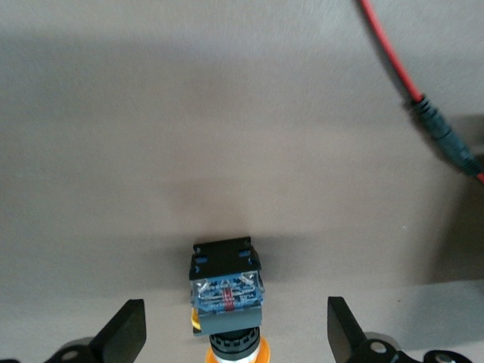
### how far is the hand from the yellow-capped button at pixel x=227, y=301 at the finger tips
1.2 centimeters.

